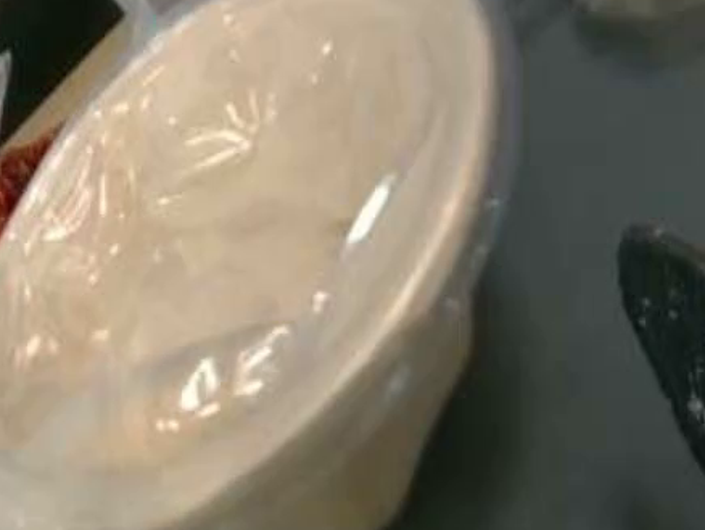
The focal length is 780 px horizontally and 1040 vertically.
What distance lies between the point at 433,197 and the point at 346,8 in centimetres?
8.5

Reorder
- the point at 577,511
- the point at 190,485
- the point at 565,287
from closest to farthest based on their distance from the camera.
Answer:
the point at 190,485 → the point at 577,511 → the point at 565,287

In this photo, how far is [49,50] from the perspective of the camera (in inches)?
25.61

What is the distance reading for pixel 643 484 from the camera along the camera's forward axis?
165mm

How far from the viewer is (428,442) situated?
20.4 cm

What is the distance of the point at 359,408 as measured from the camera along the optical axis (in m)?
0.14

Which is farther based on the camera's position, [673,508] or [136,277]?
[136,277]

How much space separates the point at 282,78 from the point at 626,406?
0.400ft

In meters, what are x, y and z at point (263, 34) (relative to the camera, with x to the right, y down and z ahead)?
(-0.029, -0.056, 0.248)

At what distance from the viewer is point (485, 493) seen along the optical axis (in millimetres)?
187

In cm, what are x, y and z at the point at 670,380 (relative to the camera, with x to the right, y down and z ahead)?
(4.4, 1.2, 12.0)

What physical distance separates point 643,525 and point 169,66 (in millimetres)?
190

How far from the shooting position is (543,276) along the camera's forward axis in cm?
21.1

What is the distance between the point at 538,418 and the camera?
189 mm

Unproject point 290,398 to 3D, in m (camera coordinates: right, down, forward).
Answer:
(-0.012, 0.018, 0.143)

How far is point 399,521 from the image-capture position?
0.649ft

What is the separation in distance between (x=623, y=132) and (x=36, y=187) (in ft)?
0.67

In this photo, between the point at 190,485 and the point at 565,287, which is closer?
the point at 190,485

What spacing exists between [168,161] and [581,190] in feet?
0.45

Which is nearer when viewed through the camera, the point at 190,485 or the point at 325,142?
the point at 190,485

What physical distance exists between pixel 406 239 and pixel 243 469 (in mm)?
43

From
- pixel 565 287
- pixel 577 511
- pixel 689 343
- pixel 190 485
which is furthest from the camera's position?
pixel 565 287

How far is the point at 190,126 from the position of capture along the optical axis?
269mm
